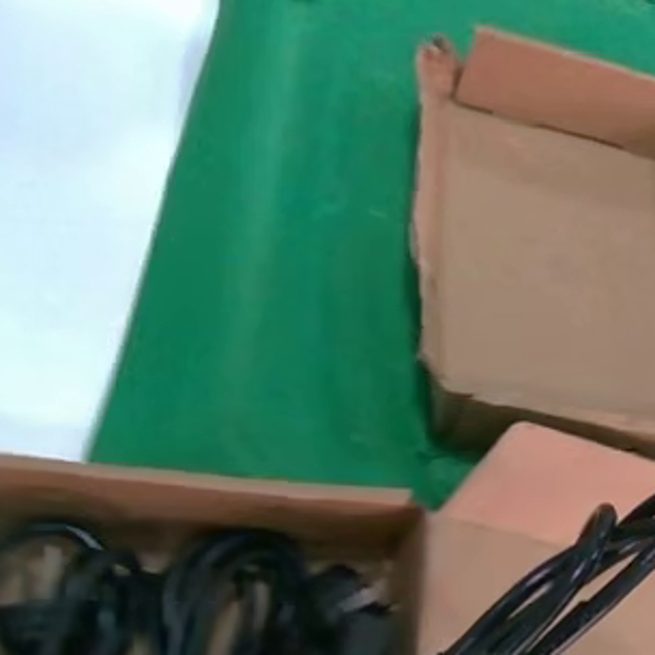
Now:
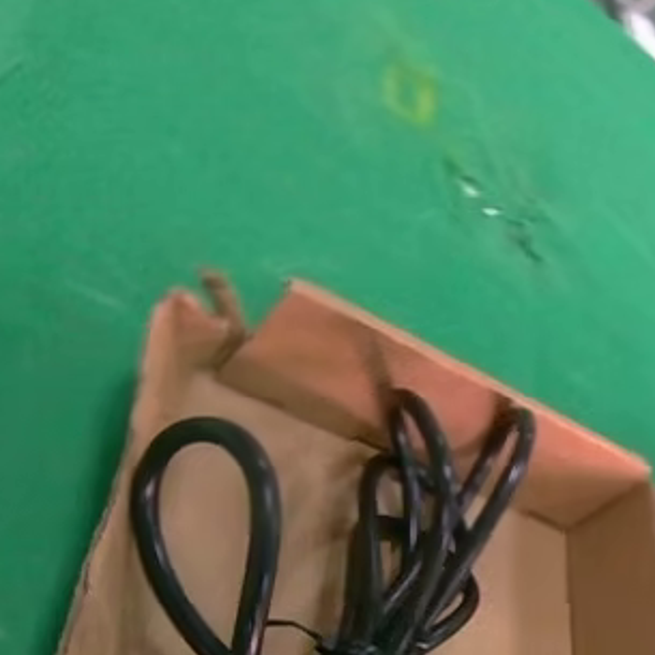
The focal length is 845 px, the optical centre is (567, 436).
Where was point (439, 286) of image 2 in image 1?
[581, 35]
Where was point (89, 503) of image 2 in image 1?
[410, 167]
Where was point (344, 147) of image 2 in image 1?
out of view
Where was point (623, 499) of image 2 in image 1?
out of view
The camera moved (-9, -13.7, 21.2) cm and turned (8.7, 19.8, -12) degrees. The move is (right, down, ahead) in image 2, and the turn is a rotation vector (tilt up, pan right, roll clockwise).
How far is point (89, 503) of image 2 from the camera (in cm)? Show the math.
Match in image 1: (410, 167)
Lens distortion: small
With the camera's turn undone = (410, 167) rotated by (-8.7, -19.8, 12) degrees = (144, 219)
Shift in y = 219 - 503 = -284 px
Pixels from centre = 219 - 436 = -217 px
Depth = (focal length * move down - pixels from centre * move ahead) / shift = (845 * (-13.7) - (-217) * 21.2) / (-284) = (-11576.5 - (-4600.4)) / (-284) = -6976.1 / (-284) = 24.6 cm
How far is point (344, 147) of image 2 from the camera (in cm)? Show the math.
Match in image 1: out of view, so can't triangulate
Depth ~ 39.8 cm
